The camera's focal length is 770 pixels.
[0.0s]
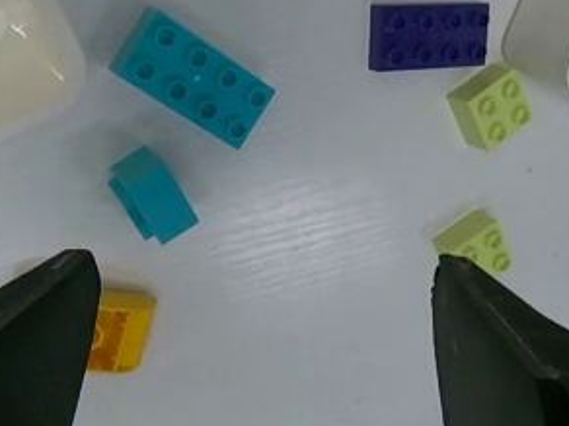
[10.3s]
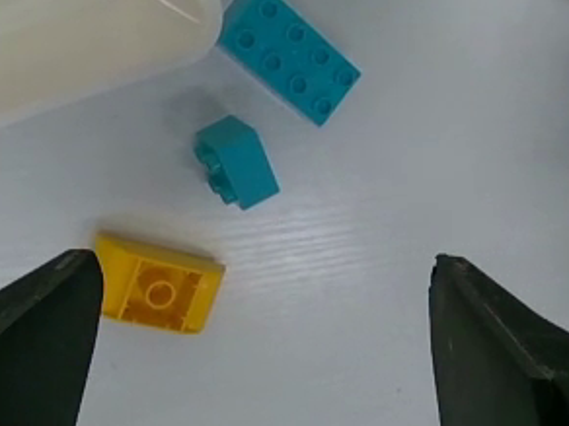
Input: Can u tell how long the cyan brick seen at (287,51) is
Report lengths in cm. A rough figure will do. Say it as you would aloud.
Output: Seven centimetres.
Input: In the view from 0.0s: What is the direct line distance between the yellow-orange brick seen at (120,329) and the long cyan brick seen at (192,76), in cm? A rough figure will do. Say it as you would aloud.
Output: Twelve centimetres.
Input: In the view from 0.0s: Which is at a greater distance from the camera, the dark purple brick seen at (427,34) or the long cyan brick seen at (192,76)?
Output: The dark purple brick.
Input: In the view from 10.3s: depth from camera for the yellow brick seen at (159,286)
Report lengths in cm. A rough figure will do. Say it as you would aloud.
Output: Thirty-four centimetres.
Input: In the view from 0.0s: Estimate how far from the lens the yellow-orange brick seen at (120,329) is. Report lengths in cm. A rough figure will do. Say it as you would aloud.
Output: Thirty-four centimetres.
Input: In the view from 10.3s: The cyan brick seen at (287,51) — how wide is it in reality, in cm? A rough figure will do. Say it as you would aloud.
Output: Three centimetres.
